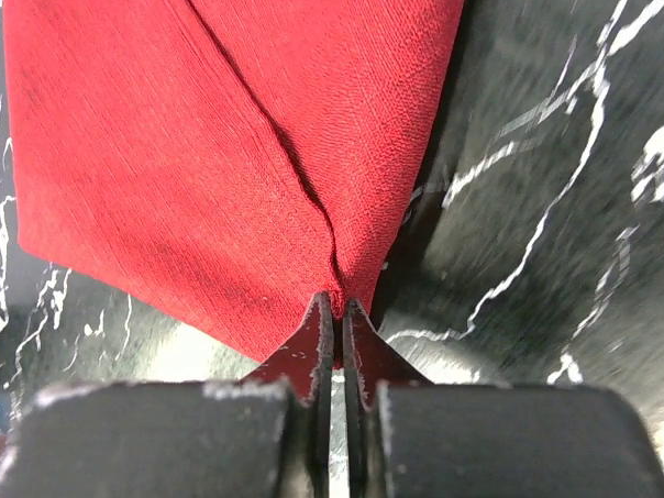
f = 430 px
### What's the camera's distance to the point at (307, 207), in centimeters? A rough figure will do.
The camera is 15 cm from the point at (307, 207).

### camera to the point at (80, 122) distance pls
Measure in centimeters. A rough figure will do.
20 cm.

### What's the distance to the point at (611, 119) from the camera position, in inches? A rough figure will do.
The depth is 4 in.

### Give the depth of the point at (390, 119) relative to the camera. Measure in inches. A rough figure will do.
I'd say 5 in.

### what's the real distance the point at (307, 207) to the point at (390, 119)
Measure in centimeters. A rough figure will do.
roughly 4 cm

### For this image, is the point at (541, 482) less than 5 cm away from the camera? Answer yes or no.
Yes.

